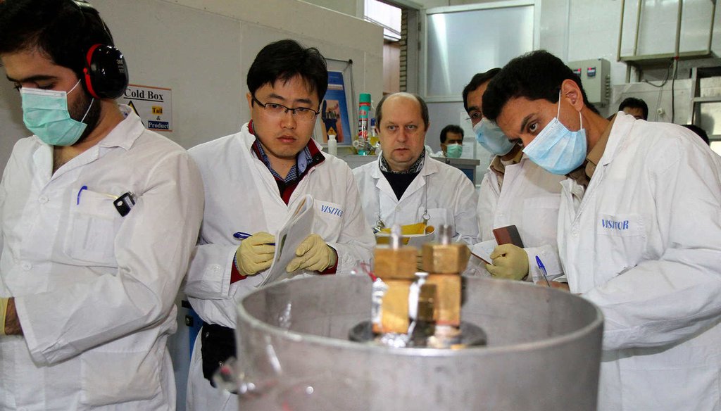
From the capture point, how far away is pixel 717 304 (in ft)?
3.74

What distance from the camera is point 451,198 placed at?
102 inches

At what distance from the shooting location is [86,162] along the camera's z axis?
133 cm

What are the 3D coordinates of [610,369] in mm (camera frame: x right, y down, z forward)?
(631, 414, 1392)

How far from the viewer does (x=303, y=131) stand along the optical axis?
165cm

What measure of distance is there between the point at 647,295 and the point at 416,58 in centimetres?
610

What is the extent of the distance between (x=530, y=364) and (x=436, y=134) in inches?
255

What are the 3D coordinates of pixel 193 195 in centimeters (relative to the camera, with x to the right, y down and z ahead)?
(-42, -2, 138)

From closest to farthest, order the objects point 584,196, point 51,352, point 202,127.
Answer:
point 51,352, point 584,196, point 202,127

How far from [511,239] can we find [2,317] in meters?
1.44

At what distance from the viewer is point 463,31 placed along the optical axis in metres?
6.55

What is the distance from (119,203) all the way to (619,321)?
3.62ft

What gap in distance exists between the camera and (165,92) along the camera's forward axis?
2334 millimetres

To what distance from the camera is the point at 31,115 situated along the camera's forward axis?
50.5 inches

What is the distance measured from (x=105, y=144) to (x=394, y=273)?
3.27ft

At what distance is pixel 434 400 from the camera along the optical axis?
53 cm

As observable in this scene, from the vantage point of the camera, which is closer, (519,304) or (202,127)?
(519,304)

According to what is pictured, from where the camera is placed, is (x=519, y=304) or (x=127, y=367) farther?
(x=127, y=367)

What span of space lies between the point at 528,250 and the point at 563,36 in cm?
539

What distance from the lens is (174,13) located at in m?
2.36

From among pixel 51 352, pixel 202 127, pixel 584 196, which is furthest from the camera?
pixel 202 127

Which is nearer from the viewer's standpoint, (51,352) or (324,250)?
(51,352)

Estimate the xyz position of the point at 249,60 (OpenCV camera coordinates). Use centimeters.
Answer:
(-54, -71, 270)
